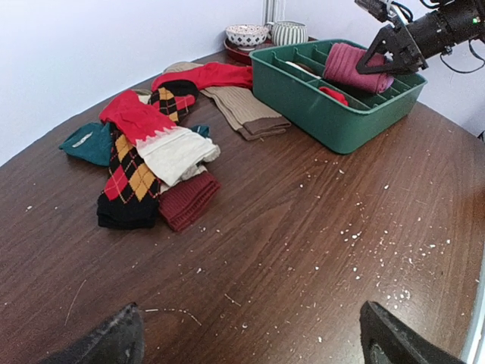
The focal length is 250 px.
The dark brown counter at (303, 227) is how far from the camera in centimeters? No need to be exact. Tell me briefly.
Looks like 27 cm.
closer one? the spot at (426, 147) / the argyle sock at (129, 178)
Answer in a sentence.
That's the argyle sock at (129, 178).
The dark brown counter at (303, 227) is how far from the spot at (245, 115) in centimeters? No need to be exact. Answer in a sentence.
It comes to 21 cm.
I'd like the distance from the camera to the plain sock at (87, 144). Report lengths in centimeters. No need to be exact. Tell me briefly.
Estimated at 34 cm.
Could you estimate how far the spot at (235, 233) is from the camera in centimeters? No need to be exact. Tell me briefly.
About 27 cm from the camera.
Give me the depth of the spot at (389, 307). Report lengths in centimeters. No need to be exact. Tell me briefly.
21 cm.
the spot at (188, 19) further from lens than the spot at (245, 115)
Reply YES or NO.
YES
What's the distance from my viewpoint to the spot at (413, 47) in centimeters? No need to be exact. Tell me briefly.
Somewhere near 24 cm.
